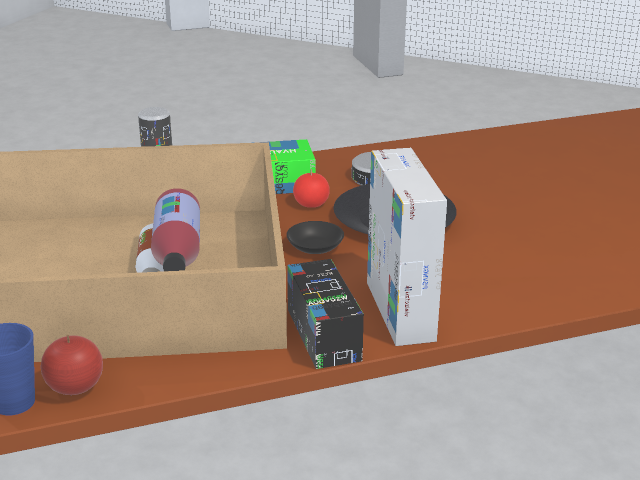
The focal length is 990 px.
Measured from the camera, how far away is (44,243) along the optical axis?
60.20 inches

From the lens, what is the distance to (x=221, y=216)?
1610mm

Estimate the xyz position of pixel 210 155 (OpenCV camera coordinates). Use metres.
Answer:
(-0.174, -0.134, 1.574)

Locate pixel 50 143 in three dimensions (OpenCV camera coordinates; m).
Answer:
(-0.949, -0.340, 3.485)

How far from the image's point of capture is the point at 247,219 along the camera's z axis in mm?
1601

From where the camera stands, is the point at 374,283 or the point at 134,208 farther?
the point at 134,208

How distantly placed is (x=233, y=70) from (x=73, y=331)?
3031mm

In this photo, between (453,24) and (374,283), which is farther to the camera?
(453,24)

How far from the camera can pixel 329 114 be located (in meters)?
3.735

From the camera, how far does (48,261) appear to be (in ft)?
4.859

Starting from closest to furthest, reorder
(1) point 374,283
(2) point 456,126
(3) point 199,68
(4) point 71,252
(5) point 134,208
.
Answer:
(1) point 374,283
(4) point 71,252
(5) point 134,208
(2) point 456,126
(3) point 199,68

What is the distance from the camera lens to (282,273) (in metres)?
1.237

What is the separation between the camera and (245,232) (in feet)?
5.128

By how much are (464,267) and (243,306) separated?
386 millimetres

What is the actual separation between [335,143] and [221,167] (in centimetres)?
193.5

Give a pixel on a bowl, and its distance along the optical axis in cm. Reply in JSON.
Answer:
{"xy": [315, 236], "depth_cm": 154.8}

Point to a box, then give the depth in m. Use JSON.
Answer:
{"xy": [325, 313], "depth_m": 1.232}

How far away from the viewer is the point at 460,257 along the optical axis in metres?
1.503

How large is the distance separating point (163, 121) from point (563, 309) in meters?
0.719
